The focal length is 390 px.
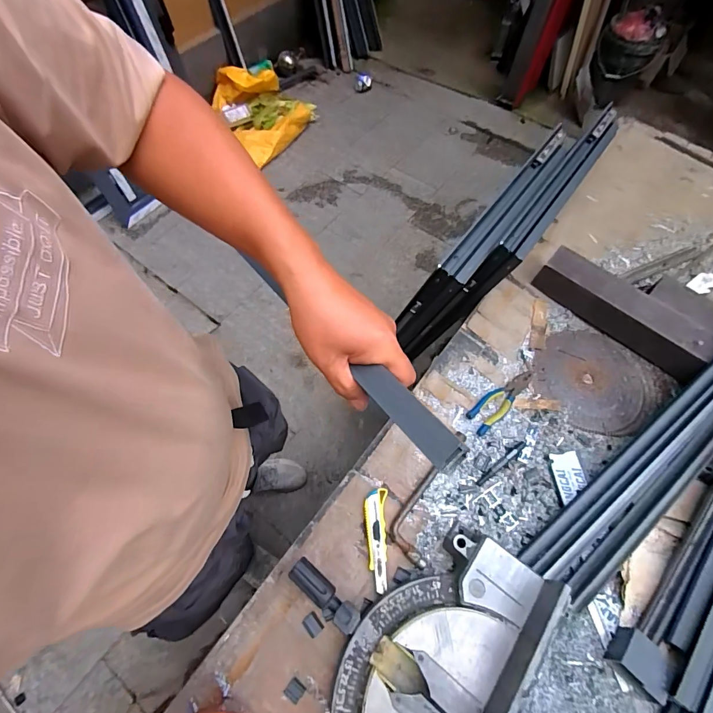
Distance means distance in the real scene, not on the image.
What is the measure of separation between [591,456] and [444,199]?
157.4 cm

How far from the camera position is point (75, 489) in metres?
0.25

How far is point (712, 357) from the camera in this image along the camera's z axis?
85.9 centimetres

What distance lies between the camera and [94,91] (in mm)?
271

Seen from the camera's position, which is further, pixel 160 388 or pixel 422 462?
pixel 422 462

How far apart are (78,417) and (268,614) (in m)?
0.58

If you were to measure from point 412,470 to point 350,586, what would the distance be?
0.23 metres

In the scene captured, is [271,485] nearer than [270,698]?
No

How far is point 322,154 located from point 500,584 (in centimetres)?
215.7

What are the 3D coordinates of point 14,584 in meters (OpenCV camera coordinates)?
(-0.200, 0.134, 0.224)

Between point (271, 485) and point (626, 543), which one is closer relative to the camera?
point (626, 543)

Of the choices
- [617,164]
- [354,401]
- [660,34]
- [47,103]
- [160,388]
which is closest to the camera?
[47,103]

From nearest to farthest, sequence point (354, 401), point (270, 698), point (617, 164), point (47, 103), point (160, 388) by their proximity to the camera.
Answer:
point (47, 103), point (160, 388), point (354, 401), point (270, 698), point (617, 164)

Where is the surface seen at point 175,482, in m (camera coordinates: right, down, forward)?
(-0.155, 0.108, 0.332)

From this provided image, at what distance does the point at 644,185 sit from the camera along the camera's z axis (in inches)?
46.03

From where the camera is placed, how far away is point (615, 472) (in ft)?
2.54

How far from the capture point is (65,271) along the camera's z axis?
22.5cm

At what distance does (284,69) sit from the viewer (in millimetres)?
2374

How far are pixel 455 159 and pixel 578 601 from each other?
6.956 ft

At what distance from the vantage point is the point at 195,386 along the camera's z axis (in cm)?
37.7

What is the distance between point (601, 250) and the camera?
1.06m

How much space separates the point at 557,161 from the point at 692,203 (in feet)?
1.76

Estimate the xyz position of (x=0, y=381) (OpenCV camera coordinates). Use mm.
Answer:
(-183, 13, 194)
